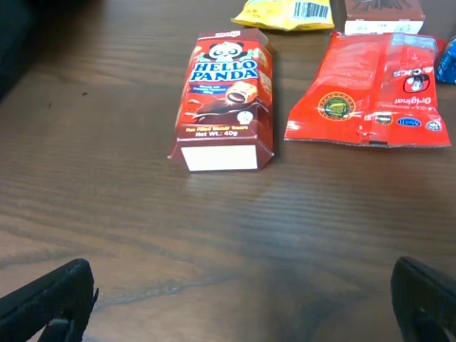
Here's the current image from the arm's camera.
In the photo, is the Hello Panda box at (224,115) right or left of the red packet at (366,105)?
left
Would advancing the gripper 300 millimeters along its pointing direction carry the fingertips beyond the point level with the Hello Panda box at (224,115)?
Yes.
